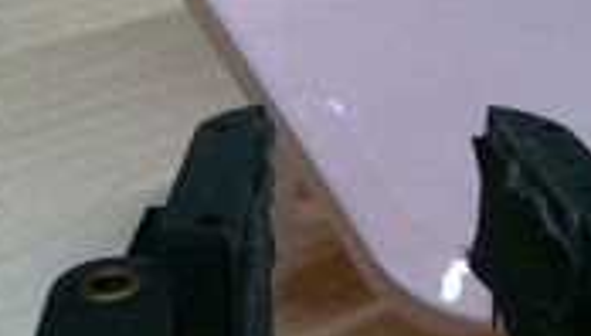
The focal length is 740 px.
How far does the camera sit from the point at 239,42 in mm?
192

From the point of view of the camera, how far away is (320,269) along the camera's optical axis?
28.2 centimetres

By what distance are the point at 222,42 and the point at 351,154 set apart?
52 millimetres

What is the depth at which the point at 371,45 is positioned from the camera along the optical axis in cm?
22.8

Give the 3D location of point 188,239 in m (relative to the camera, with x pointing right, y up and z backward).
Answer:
(-0.011, -0.007, -0.075)

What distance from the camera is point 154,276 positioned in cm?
7.2

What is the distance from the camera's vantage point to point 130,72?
315mm

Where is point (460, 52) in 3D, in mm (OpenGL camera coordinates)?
(53, 37, -234)

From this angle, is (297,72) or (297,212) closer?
(297,72)

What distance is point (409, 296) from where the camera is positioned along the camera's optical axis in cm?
15.1

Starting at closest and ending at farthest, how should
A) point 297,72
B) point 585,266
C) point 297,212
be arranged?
point 585,266, point 297,72, point 297,212

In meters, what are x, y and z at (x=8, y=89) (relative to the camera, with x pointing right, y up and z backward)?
(-0.115, 0.032, -0.298)

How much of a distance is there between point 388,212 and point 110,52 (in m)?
0.192

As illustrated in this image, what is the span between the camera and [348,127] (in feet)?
0.656

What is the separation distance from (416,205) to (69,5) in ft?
0.685

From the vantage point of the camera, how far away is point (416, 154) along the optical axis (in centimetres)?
20.1

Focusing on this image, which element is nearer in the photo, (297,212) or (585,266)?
(585,266)

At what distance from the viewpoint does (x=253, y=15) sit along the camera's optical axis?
228mm

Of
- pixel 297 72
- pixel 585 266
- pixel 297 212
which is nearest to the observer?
pixel 585 266

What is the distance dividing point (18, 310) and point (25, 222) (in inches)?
1.32

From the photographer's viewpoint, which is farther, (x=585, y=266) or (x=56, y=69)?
(x=56, y=69)

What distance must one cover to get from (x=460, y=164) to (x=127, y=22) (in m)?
0.187

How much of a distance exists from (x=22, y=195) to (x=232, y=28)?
12.4 cm
